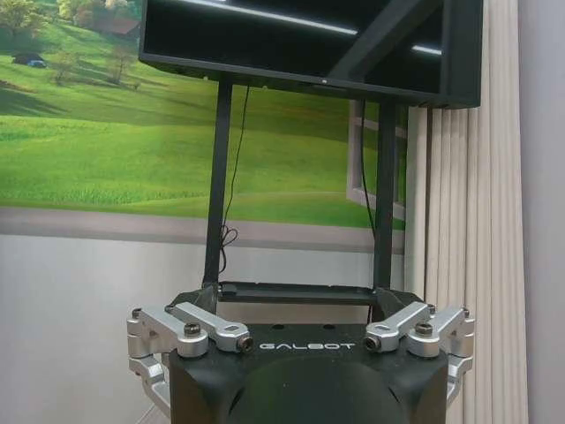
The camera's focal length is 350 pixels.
### what is distance of the spot at pixel <77, 137> to the camera
A rough figure will do.
42 inches

### What is the direct line distance between the spot at pixel <494, 187> and the spot at pixel <77, 137>? A rough figure will do.
52 inches

### Find the distance between the spot at pixel <241, 287> and the camera. A rough figure will do.
39 inches

### Compute the depth of the spot at pixel <76, 285> in camera coordinates. A rough figure will do.
41 inches

